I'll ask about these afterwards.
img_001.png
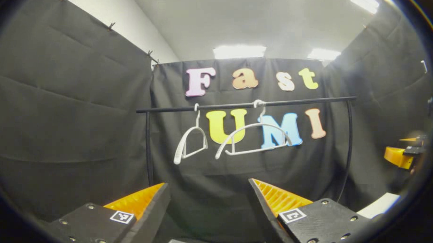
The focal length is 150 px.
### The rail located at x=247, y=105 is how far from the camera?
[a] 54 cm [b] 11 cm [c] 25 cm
[a]

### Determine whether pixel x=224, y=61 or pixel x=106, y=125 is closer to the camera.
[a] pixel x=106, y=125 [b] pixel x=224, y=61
[a]

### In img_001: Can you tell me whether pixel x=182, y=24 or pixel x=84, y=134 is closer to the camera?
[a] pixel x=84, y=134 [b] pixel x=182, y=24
[a]

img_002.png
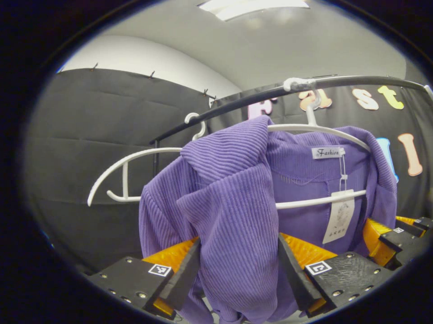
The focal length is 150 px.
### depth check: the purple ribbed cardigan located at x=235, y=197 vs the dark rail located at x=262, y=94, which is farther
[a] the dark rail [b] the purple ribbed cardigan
[a]

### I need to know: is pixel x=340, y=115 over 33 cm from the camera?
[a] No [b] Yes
[b]

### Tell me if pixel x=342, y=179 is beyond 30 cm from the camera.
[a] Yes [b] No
[b]

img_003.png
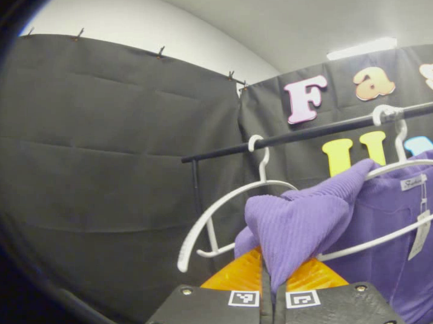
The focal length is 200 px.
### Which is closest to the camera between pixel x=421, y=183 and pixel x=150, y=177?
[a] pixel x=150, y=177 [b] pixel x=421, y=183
[b]

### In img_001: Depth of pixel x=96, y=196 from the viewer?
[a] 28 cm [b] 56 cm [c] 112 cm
[b]

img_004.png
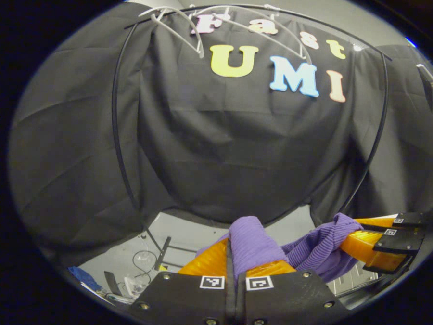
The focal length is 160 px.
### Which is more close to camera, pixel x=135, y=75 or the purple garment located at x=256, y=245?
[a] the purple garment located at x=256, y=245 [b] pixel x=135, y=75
[a]

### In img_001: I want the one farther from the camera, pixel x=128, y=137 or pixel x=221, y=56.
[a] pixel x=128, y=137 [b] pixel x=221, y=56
[b]

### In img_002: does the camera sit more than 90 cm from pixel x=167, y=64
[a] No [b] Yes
[b]

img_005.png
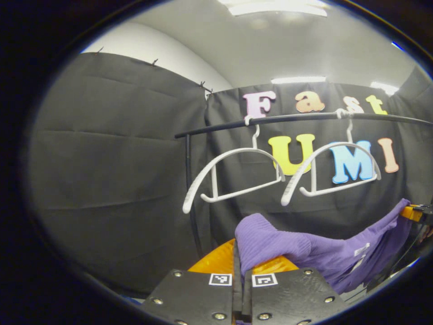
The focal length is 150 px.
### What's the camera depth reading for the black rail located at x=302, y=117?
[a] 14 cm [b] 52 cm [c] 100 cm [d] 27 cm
[d]

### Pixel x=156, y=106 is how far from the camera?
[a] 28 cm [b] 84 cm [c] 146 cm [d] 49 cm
[b]

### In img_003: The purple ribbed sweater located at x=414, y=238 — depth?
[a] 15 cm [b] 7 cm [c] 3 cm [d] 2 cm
[a]

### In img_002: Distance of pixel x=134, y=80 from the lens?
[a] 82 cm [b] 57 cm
[a]

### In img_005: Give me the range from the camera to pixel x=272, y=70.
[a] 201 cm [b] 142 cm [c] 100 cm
[a]

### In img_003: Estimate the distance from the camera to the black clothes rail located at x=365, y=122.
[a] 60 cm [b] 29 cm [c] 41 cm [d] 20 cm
[d]

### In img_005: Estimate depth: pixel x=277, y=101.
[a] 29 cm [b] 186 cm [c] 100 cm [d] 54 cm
[c]

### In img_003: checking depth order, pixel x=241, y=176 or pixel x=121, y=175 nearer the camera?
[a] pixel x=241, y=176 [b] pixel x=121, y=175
[b]

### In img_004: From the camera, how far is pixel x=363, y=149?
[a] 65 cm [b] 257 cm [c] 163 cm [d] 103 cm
[a]

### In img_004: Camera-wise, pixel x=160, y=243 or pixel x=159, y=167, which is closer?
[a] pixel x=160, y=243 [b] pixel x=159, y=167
[a]

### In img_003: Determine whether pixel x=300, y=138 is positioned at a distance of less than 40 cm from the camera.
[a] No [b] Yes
[b]

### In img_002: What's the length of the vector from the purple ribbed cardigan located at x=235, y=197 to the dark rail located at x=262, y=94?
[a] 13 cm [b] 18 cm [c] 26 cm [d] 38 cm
[b]

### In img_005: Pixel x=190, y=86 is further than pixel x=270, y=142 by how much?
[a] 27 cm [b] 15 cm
[b]

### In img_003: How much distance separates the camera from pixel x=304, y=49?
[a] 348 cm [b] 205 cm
[b]

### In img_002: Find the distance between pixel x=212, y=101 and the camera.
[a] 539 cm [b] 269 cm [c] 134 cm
[c]

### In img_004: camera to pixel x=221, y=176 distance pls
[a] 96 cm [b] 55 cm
[a]

